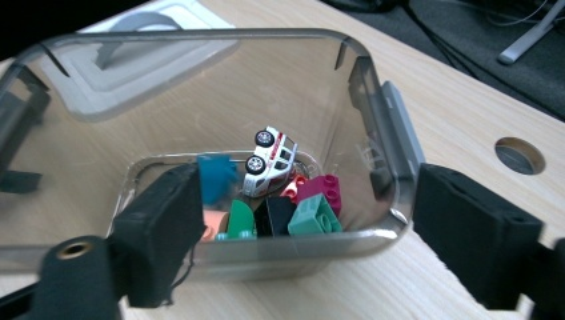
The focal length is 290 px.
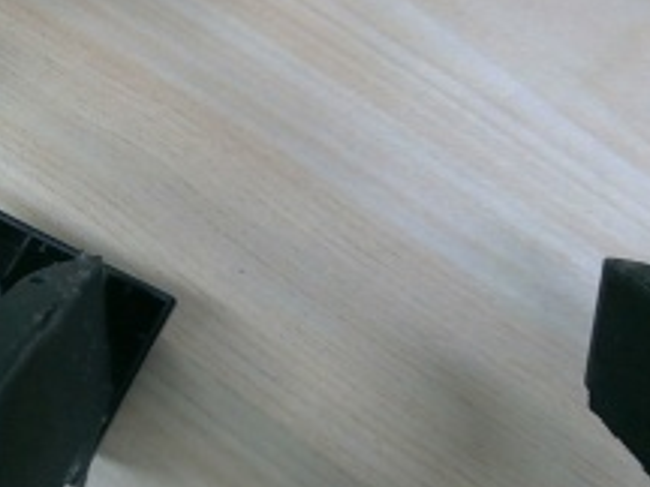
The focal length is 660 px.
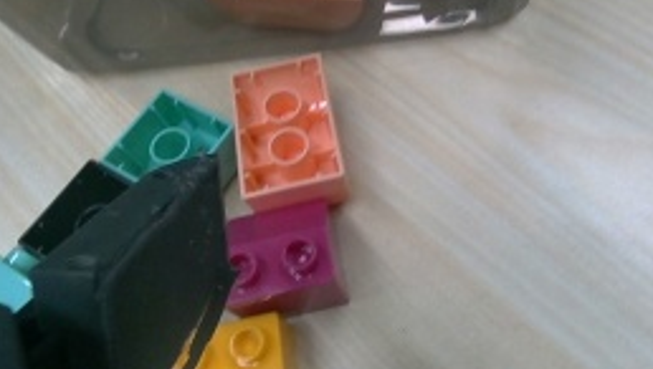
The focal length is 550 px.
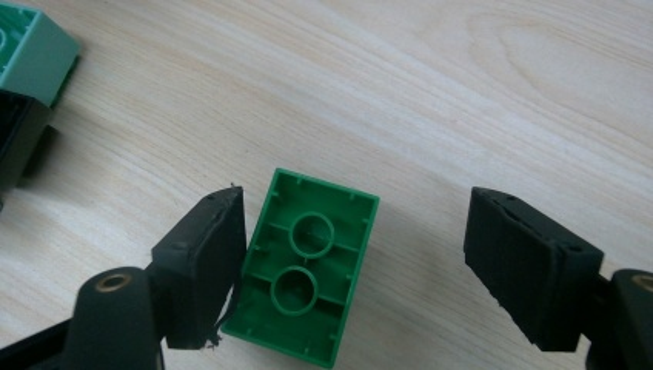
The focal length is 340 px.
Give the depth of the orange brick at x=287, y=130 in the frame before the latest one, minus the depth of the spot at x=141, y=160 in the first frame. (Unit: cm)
-12.0 cm.

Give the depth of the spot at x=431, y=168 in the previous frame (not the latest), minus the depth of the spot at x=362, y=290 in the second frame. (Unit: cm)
6.1 cm.

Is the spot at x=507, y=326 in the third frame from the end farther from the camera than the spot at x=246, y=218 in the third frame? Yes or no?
No.

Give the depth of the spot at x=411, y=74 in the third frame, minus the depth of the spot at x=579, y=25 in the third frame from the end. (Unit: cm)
6.0 cm.

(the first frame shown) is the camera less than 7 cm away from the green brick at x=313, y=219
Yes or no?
No.

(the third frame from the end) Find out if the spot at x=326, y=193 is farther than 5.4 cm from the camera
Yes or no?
Yes.

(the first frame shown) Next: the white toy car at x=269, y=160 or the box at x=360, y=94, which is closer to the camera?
The box.

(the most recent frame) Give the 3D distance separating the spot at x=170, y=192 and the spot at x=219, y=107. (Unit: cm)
3.8 cm.

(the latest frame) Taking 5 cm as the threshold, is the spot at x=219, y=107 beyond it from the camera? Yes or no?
Yes.

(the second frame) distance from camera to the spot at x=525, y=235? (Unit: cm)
13.3 cm.

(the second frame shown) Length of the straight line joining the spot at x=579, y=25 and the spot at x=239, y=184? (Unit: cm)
8.3 cm.

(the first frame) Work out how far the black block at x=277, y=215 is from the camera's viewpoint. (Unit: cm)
20.2 cm.

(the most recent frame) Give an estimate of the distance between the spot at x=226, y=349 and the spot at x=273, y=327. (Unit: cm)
4.1 cm.

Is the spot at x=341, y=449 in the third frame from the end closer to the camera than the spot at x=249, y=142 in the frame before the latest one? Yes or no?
Yes.

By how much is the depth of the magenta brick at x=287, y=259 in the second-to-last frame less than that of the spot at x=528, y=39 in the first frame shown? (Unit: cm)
125.2 cm.

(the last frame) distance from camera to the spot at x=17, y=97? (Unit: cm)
10.9 cm.

